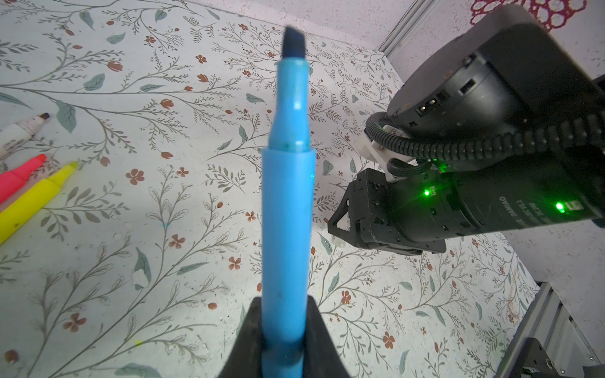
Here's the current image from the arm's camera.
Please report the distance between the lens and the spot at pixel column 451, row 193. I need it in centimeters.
15.2 cm

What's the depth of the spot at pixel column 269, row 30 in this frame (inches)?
18.1 in

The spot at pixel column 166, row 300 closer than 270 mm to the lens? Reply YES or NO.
YES

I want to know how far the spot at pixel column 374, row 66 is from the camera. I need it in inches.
24.2 in

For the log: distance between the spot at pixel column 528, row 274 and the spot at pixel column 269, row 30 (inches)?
30.3 in

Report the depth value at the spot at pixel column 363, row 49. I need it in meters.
0.635 m

